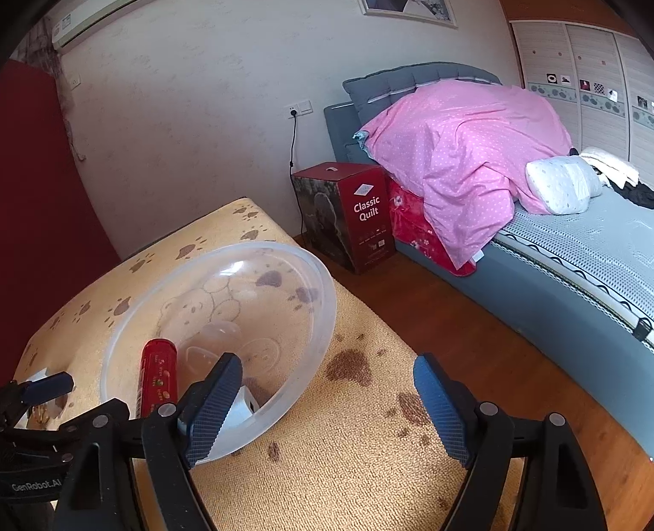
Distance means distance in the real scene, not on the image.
Please give distance of the point at 399,186 from the point at 300,329. Answer: The segment joining the point at 399,186 and the point at 300,329 has a length of 123.1 centimeters.
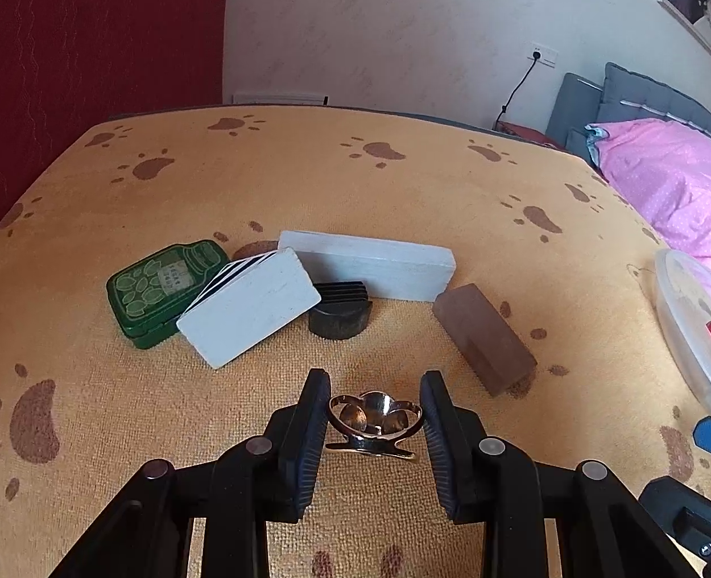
Please give distance of the point at 98,375 from the point at 504,269. Answer: The segment joining the point at 98,375 and the point at 504,269 has a length of 25.0 centimeters.
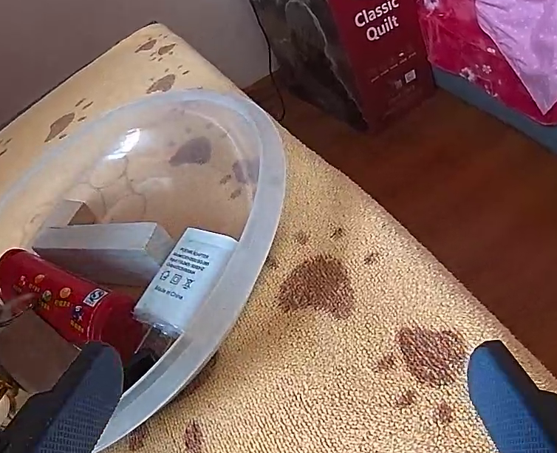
Please give distance of the point at 446,7 from the point at 234,19. Answer: The segment joining the point at 446,7 and the point at 234,19 has a length of 78.0 centimeters.
